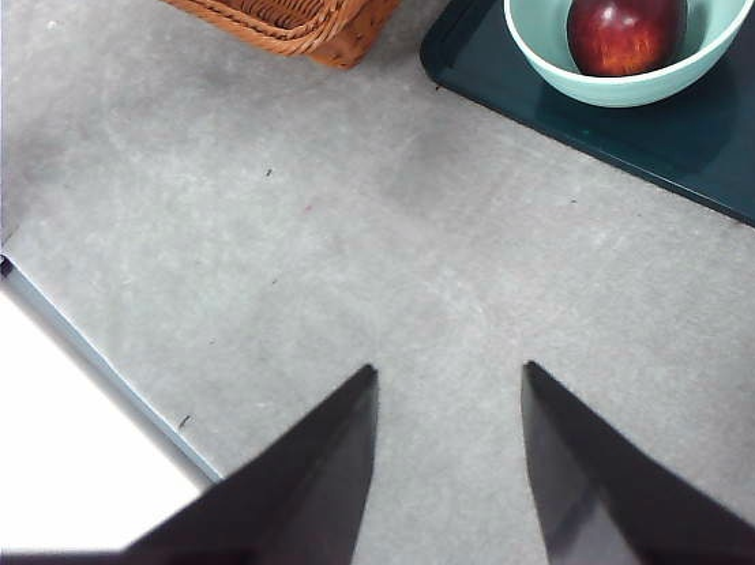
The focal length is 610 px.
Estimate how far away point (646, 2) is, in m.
0.29
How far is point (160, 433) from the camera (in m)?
0.35
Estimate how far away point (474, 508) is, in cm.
28.7
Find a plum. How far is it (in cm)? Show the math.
Position in the image: (627, 12)
Edge pixels: (568, 12), (684, 12)
Span in the image = 684 - 568 = 116 px
Physical span ≈ 5.6 cm
Depth = focal length × physical span / span in the image = 610 × 5.6 / 116 = 29.4 cm
